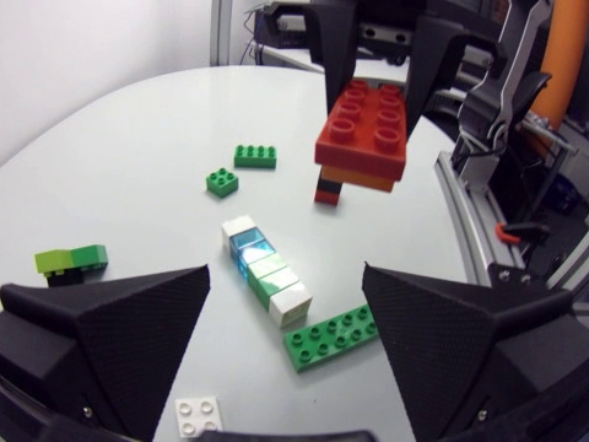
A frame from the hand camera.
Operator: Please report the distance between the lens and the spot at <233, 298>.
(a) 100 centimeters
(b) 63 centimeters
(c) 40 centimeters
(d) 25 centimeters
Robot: (d)
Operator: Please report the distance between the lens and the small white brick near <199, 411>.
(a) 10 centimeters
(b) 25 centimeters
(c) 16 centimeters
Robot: (c)
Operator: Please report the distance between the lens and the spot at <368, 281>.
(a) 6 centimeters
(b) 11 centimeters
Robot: (b)
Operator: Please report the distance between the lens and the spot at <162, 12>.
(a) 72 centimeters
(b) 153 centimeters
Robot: (a)
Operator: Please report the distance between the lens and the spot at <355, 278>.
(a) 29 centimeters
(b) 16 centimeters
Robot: (a)
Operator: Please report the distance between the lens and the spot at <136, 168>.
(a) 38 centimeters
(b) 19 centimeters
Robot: (a)
